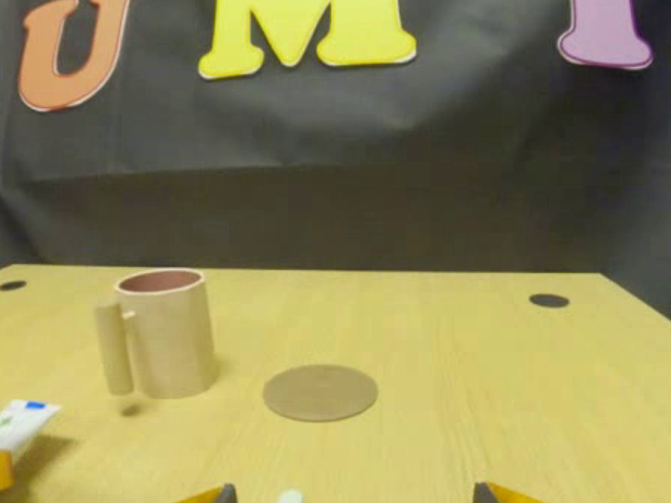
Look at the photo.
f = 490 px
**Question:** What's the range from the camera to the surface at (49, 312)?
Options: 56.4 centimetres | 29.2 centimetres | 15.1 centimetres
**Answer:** 56.4 centimetres

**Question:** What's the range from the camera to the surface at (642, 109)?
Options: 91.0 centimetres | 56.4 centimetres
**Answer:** 56.4 centimetres

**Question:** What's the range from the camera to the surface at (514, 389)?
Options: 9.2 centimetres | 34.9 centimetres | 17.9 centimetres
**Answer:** 34.9 centimetres

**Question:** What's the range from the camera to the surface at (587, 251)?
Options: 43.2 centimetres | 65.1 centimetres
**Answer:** 65.1 centimetres

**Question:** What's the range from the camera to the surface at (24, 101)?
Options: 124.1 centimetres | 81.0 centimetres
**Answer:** 81.0 centimetres

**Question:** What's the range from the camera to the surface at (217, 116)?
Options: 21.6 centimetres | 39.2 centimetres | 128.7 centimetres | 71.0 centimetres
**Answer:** 71.0 centimetres

